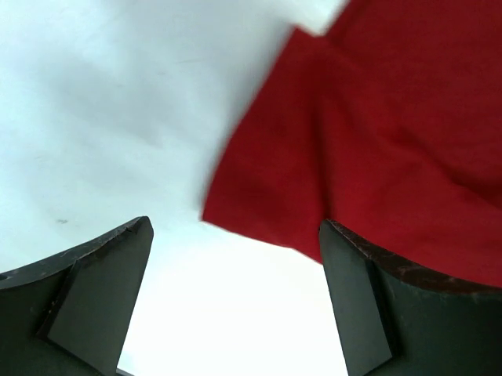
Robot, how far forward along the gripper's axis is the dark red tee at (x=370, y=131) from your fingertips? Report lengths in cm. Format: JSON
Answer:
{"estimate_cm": 5.4}
